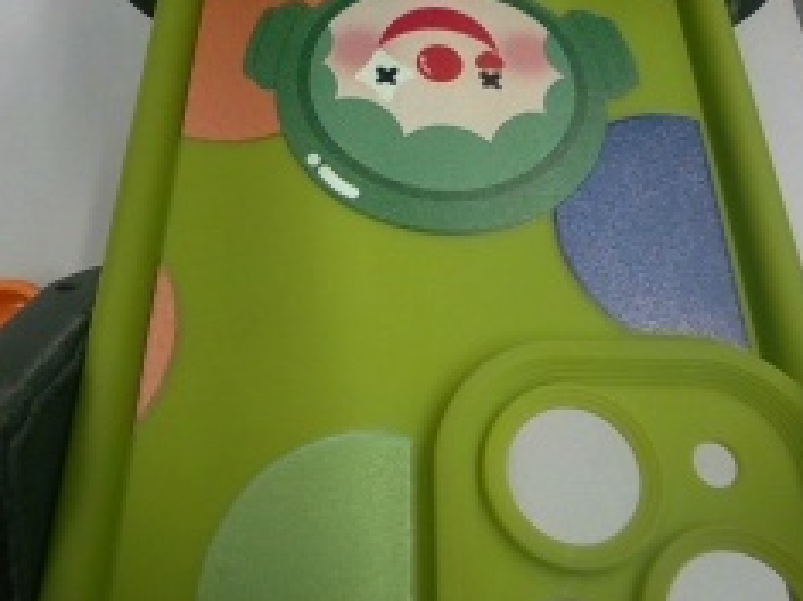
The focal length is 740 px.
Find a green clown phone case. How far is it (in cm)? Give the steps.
Pixel: (415, 360)
Opposite edges: (107, 256), (797, 256)
Size in the image = 797 - 107 = 690 px
Real size ≈ 6.2 cm
Distance = focal length * real size / size in the image = 740 * 6.2 / 690 = 6.6 cm
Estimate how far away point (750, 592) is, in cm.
5.4
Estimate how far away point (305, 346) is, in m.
0.064
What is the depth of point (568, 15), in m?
0.081
